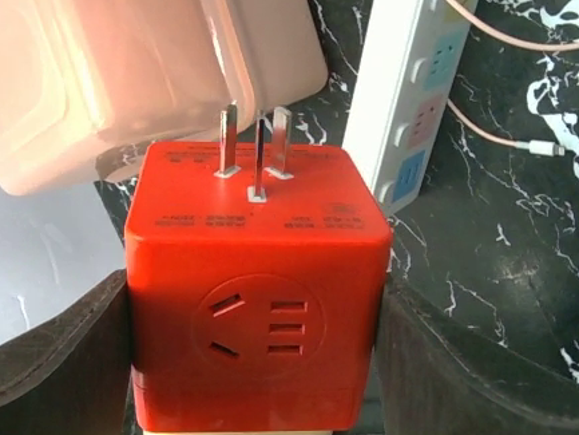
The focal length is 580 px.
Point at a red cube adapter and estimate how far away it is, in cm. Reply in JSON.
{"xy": [258, 238], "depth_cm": 12.4}
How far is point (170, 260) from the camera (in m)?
0.124
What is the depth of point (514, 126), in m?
0.375
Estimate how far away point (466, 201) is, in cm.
41.4
